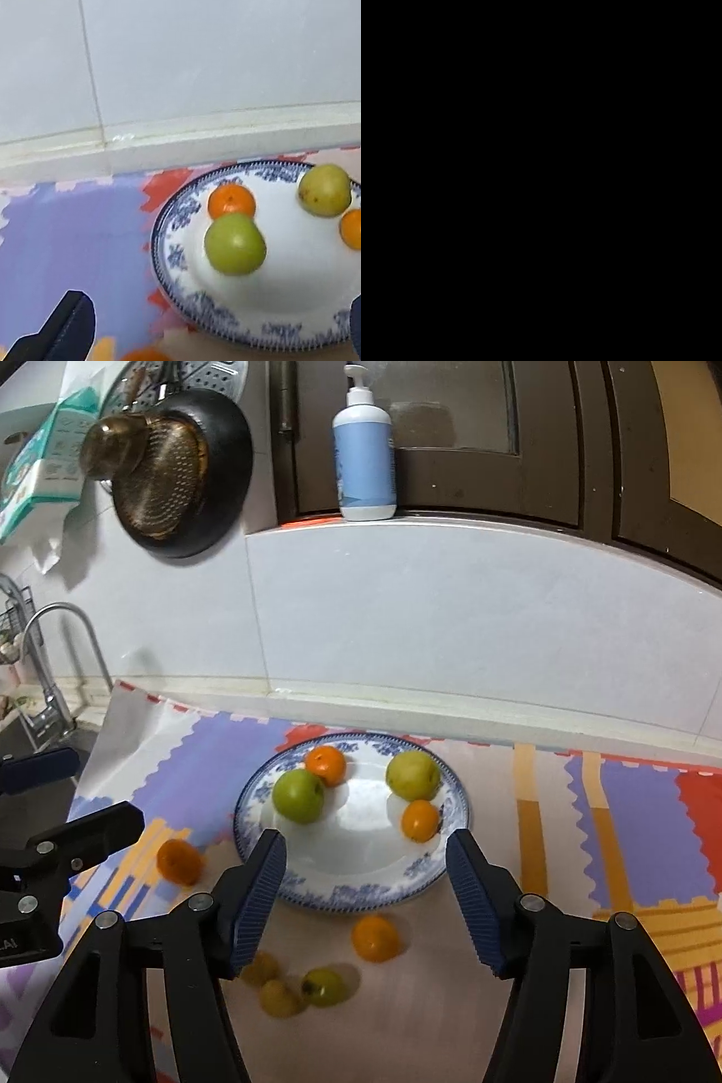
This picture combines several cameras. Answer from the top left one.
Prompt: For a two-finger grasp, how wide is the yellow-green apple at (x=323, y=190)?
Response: 0.047 m

